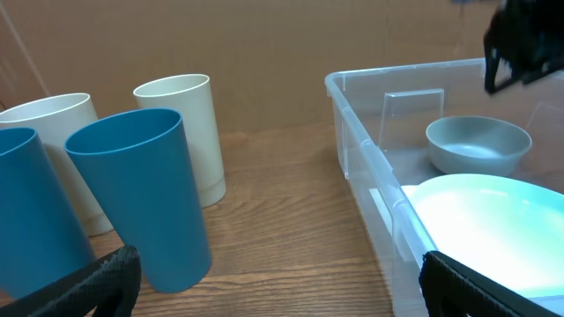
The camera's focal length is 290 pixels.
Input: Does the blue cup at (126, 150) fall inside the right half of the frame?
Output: No.
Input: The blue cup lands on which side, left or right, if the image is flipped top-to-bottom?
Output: Left.
